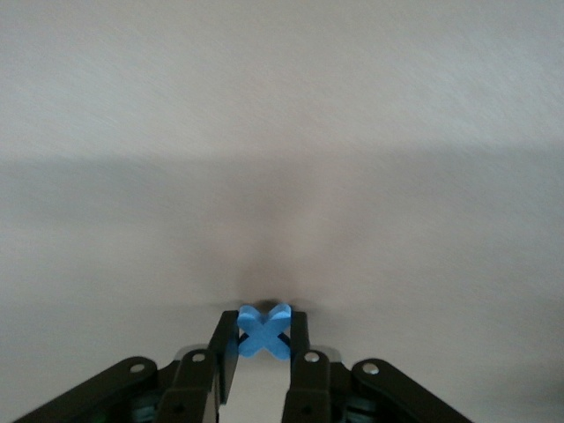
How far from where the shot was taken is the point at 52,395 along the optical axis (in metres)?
0.180

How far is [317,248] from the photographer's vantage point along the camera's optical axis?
15.7 cm

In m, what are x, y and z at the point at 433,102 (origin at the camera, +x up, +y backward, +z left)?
(0.047, -0.142, -0.062)

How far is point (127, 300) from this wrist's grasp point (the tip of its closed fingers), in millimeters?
70

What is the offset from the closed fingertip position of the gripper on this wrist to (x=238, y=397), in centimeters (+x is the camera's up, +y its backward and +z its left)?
(-3.1, -1.0, 1.3)

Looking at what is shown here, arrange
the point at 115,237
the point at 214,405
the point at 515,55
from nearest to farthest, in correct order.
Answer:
1. the point at 214,405
2. the point at 515,55
3. the point at 115,237

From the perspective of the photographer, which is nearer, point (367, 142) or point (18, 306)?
point (367, 142)

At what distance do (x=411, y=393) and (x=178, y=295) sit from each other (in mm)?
111

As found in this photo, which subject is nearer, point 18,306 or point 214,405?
point 214,405

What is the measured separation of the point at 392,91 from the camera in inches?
5.58

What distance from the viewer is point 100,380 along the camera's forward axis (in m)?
0.104

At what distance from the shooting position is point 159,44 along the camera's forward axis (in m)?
0.142

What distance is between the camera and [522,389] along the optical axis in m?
0.166

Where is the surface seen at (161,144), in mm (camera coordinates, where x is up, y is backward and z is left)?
(31, -151, 54)

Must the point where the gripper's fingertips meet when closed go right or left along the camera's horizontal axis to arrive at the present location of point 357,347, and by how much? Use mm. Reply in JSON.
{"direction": "right", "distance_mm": 46}

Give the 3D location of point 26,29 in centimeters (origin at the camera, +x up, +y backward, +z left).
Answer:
(7.9, -14.4, 10.9)

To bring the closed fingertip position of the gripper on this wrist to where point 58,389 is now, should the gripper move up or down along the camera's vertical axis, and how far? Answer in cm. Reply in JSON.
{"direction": "down", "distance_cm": 2.9}

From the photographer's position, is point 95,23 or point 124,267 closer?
point 95,23

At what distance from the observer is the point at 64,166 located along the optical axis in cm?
15.5

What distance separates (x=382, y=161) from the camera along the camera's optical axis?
148 millimetres

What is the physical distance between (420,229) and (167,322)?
0.421ft

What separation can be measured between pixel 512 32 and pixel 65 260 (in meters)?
0.221

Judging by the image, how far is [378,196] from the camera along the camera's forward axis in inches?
5.94

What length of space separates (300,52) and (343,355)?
0.140 m

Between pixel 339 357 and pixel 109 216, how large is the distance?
129mm

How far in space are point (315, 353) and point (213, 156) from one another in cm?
9.1

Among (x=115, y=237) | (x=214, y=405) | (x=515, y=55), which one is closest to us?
(x=214, y=405)
